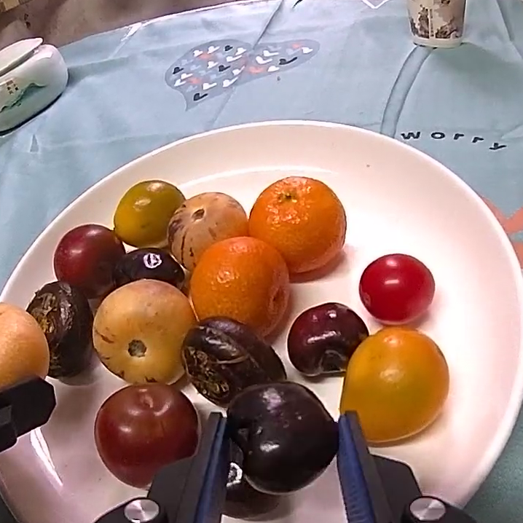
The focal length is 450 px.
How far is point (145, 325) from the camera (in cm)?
17.1
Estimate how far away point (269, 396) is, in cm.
11.8
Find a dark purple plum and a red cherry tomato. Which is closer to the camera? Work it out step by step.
Dark purple plum: pixel (285, 436), depth ≈ 11.1 cm
Red cherry tomato: pixel (396, 289), depth ≈ 17.7 cm
Comparison: 11.1 < 17.7
Closer: dark purple plum
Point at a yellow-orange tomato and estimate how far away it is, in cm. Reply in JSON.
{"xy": [395, 385], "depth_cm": 14.5}
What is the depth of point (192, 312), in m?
0.180
